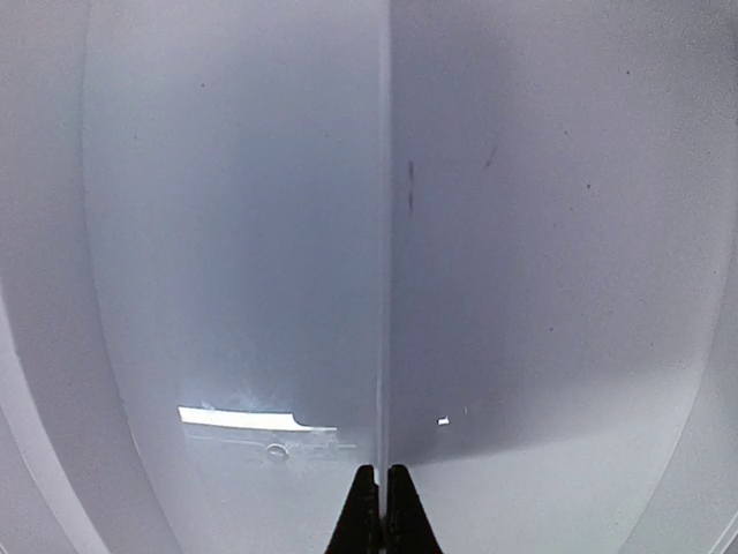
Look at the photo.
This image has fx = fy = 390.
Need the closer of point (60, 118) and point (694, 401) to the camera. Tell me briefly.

Point (60, 118) is closer.

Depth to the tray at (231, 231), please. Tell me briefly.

Somewhere near 3.7 inches.

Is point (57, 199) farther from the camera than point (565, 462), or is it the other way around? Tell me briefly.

Farther: point (565, 462)

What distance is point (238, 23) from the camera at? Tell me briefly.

Estimated at 3.2 inches.

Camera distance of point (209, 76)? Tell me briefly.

Its depth is about 3.4 inches.

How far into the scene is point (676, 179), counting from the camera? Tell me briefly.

Its depth is about 3.6 inches.

